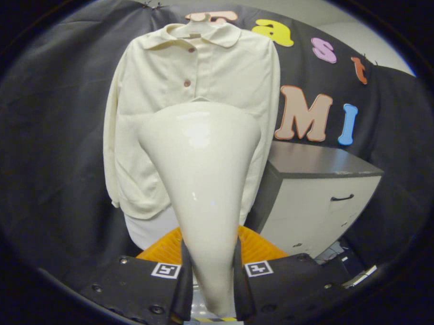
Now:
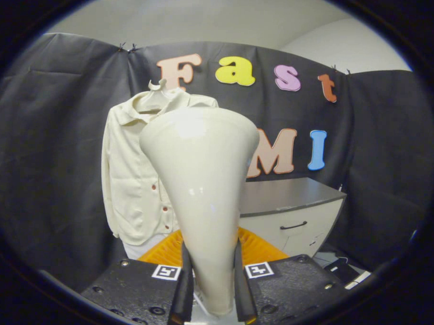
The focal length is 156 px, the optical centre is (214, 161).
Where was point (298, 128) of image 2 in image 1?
[334, 97]
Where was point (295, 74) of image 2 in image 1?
[331, 49]
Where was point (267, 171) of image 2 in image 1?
[300, 135]
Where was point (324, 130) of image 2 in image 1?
[356, 106]
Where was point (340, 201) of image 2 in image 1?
[379, 178]
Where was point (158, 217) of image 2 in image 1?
hidden
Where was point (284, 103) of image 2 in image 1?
[321, 70]
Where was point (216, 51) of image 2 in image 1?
[251, 13]
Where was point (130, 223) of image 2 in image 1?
[138, 184]
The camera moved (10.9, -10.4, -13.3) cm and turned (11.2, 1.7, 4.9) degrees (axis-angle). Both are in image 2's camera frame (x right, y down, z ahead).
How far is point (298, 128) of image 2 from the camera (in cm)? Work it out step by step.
Same point in image 1: (334, 97)
Lens distortion: too large to triangulate
Depth ≈ 85.2 cm
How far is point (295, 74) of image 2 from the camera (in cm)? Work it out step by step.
Same point in image 1: (331, 49)
Lens distortion: too large to triangulate
Depth ≈ 78.4 cm
